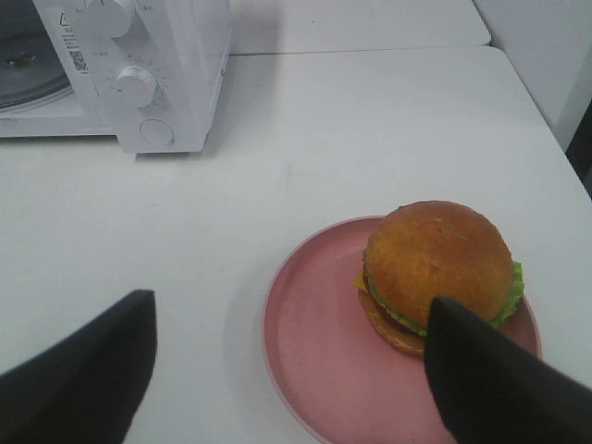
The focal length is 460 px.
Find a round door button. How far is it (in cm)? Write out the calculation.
Position in the image: (154, 131)
Edge pixels: (140, 132), (172, 132)
Size in the image = 172 - 140 = 32 px
Actual size ≈ 3.5 cm
Depth = focal length * actual size / size in the image = 460 * 3.5 / 32 = 50.3 cm
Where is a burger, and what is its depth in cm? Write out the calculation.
Position in the image: (432, 249)
Edge pixels: (361, 300), (506, 245)
Size in the image = sqrt((506 - 361)^2 + (300 - 245)^2) = 155 px
Actual size ≈ 11.2 cm
Depth = focal length * actual size / size in the image = 460 * 11.2 / 155 = 33.2 cm
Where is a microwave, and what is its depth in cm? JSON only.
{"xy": [130, 69], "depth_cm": 44.4}
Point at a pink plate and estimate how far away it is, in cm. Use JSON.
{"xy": [354, 390], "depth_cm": 33.5}
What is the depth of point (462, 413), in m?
0.102
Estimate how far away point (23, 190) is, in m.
0.516
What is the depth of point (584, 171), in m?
0.490
